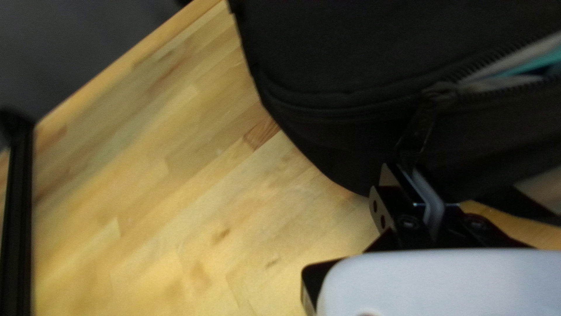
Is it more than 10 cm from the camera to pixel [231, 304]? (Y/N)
Y
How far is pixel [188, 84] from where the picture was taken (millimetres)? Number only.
413
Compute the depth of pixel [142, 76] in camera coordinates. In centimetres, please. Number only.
47.7
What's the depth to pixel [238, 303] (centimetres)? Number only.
23.0
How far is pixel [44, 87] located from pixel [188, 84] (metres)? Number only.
0.430
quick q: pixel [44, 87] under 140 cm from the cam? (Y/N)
Y
